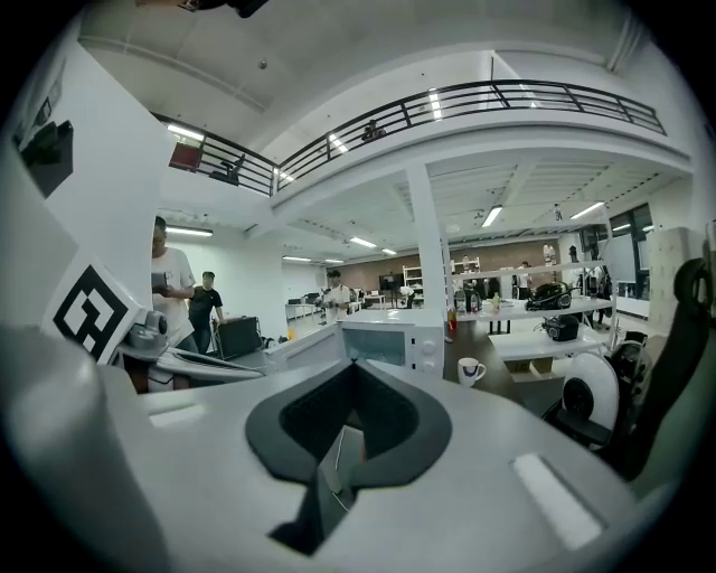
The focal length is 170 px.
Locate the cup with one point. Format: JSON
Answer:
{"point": [471, 369]}
